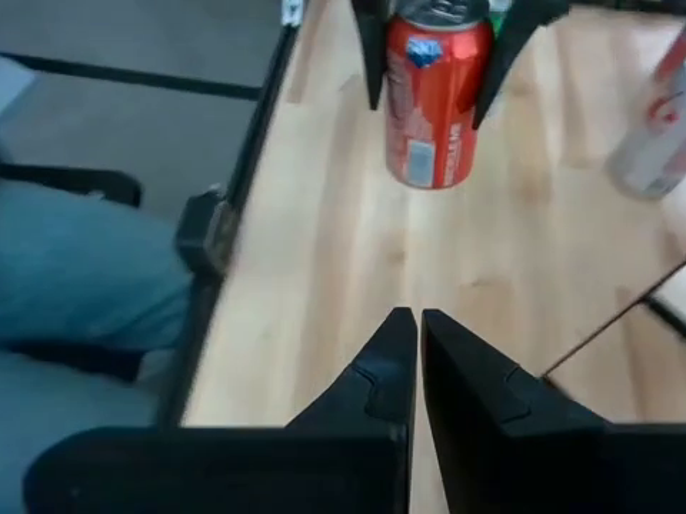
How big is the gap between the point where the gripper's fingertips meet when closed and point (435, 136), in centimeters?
20.7

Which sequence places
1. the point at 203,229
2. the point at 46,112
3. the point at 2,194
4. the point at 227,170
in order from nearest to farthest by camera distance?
1. the point at 203,229
2. the point at 2,194
3. the point at 227,170
4. the point at 46,112

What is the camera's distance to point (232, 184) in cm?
42.3

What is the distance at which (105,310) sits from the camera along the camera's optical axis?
0.613 m

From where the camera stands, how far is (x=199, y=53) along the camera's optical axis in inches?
71.57

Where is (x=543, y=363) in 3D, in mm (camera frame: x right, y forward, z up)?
(151, 338, -80)

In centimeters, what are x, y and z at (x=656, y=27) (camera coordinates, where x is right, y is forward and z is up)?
(39.7, 54.8, 29.1)

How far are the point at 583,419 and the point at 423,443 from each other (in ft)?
0.910

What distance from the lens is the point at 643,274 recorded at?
1.226 feet

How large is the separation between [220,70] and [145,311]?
54.74 inches

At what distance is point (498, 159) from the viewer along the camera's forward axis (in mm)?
439

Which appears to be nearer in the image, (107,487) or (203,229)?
(107,487)

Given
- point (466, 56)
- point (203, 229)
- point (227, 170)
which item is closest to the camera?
point (466, 56)

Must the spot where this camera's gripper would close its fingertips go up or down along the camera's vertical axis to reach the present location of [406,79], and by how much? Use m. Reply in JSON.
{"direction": "up", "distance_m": 0.120}

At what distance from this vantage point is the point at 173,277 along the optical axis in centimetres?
62.5

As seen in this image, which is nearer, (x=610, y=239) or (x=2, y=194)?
(x=610, y=239)

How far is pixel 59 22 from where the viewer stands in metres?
1.904

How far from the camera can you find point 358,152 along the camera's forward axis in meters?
0.443

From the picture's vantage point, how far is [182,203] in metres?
1.451

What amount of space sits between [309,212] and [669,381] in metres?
0.315

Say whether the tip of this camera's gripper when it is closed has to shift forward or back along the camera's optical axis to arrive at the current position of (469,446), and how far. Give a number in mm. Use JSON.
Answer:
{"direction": "back", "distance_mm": 40}

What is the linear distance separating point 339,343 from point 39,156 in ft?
5.184

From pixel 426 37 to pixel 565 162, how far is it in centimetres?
25.9

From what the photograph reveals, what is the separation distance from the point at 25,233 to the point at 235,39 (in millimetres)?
1513

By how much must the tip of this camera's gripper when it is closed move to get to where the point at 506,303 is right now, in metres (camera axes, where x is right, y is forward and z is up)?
(0.111, 0.255, -0.020)

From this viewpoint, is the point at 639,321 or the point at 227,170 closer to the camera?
the point at 639,321

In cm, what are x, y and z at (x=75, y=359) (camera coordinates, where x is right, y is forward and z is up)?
(-35.1, 64.3, -13.5)
